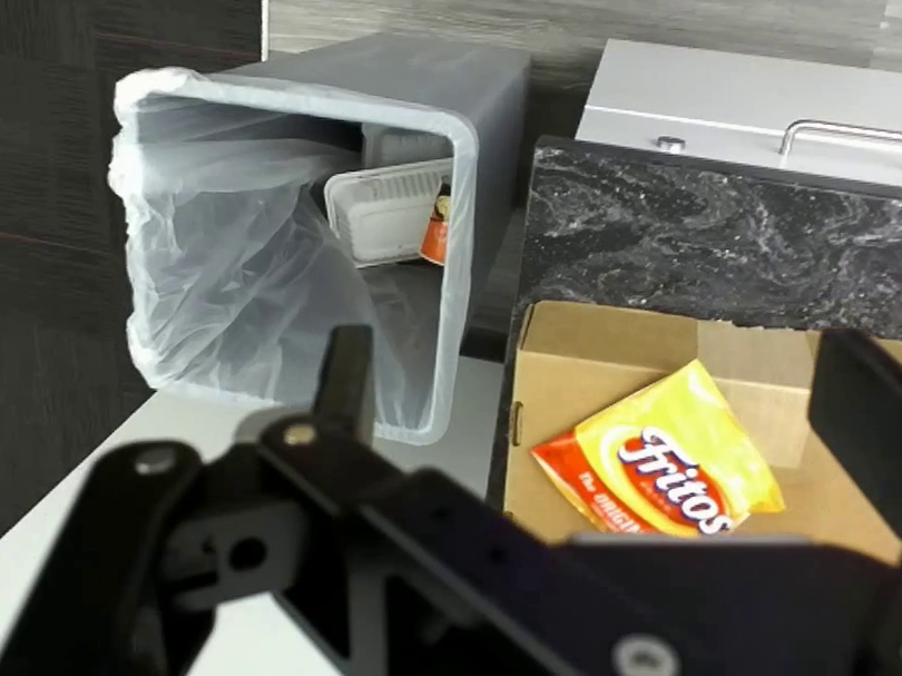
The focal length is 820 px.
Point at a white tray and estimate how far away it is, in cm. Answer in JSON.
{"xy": [389, 214], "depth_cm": 119.8}
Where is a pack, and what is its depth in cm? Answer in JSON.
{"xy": [673, 447], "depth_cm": 53.9}
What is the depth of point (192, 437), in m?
1.286
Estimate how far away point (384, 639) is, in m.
0.100
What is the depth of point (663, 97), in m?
0.878
